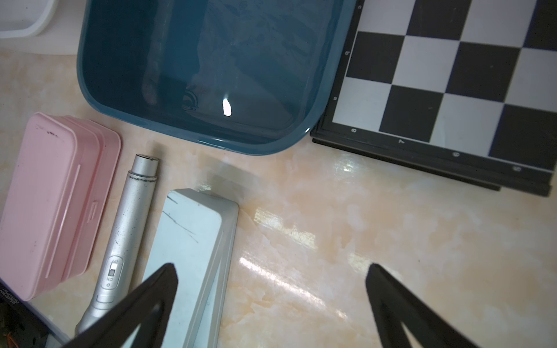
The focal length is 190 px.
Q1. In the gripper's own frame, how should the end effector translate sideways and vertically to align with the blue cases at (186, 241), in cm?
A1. left: 8.2 and down: 5.2

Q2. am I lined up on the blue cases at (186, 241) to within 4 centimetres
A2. no

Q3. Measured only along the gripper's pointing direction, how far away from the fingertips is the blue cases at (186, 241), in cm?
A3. 7.1

